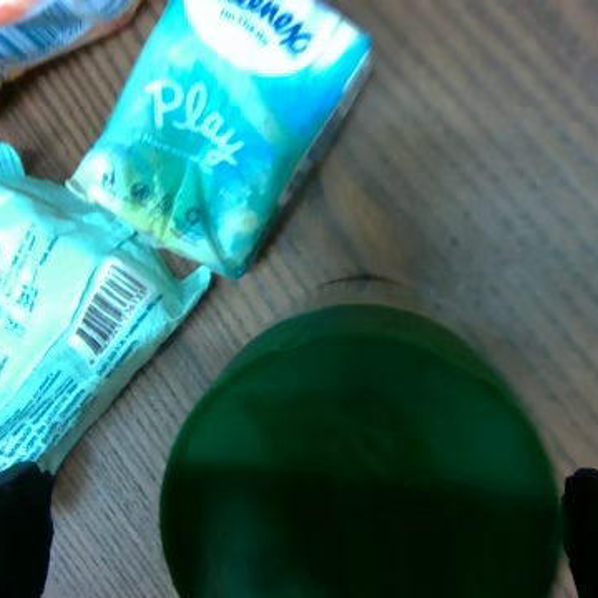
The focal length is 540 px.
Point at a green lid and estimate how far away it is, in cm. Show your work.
Location: (359, 484)
Opposite edges: (171, 451), (544, 451)
Apparent size = 544 − 171 = 373 px
Actual size ≈ 5.9 cm
Depth = focal length × actual size / apparent size = 540 × 5.9 / 373 = 8.5 cm
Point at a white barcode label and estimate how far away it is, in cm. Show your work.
Location: (122, 291)
Opposite edges: (76, 343), (132, 275)
Apparent size = √((132 − 76)² + (343 − 275)²) = 88 px
Actual size ≈ 2.5 cm
Depth = focal length × actual size / apparent size = 540 × 2.5 / 88 = 15.3 cm
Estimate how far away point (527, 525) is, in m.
0.082
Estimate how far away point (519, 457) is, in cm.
8.2
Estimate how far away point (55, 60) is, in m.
0.167
